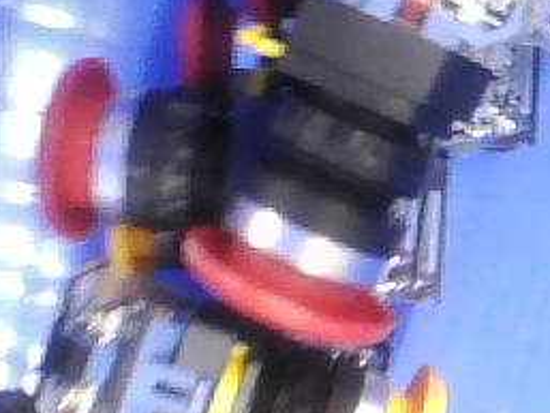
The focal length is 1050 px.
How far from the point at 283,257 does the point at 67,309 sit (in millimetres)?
57

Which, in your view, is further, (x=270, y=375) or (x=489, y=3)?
(x=270, y=375)

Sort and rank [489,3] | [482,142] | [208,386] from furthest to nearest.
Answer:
[482,142]
[208,386]
[489,3]

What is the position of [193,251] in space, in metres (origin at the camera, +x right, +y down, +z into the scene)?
(-0.013, 0.007, 0.175)

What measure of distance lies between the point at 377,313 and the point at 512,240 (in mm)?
82

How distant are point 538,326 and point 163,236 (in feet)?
0.306

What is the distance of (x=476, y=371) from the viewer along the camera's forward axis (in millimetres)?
254

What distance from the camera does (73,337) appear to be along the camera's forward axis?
0.206 meters

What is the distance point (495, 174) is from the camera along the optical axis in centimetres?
24.6

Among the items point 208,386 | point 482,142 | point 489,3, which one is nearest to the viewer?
point 489,3

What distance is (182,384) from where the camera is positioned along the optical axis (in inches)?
7.99

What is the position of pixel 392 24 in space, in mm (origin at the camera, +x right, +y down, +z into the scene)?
(18, -28, 164)

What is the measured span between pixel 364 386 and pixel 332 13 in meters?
0.081

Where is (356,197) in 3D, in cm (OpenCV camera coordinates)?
(1.3, -0.1, 17.3)

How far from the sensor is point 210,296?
226 millimetres

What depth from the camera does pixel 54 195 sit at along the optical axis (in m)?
0.208

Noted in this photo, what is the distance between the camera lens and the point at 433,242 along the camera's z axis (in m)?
0.225

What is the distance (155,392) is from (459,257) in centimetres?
8.6

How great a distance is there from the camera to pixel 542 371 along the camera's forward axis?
0.250 metres

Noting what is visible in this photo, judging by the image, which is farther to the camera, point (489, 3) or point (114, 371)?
point (114, 371)

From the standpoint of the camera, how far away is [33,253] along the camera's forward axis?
276 mm

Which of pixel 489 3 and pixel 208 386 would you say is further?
pixel 208 386

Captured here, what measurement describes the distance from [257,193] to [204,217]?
0.123 feet
